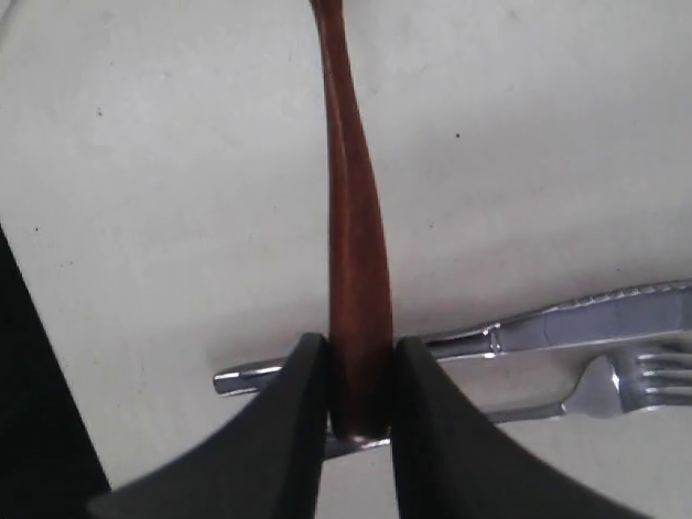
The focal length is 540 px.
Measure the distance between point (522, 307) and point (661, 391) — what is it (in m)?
0.059

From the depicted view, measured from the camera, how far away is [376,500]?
0.230 meters

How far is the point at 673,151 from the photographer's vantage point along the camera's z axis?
181 millimetres

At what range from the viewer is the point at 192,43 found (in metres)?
0.191

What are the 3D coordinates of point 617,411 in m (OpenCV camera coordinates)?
(0.101, 0.057, 0.206)

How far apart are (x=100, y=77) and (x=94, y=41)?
0.013 meters

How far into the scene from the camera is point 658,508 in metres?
0.214

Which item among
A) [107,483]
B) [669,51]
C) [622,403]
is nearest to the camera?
[669,51]

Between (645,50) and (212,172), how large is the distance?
15.3 centimetres

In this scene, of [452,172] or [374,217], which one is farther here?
[452,172]

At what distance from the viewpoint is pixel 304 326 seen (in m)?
0.215

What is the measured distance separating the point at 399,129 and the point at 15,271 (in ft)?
0.543

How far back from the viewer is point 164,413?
23.4cm

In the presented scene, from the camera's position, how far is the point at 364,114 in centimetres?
19.0

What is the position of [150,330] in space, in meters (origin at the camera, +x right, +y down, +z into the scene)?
(-0.080, 0.029, 0.224)

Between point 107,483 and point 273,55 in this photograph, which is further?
point 107,483

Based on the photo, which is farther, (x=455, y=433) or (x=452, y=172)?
(x=452, y=172)

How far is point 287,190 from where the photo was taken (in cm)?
20.1

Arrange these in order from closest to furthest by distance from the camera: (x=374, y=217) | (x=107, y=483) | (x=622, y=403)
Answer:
(x=374, y=217), (x=622, y=403), (x=107, y=483)

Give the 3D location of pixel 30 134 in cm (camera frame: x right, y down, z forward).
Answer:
(-12.1, -4.8, 20.8)

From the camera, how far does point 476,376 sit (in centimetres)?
21.0

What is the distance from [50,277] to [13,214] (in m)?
0.028

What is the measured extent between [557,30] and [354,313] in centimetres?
12.7
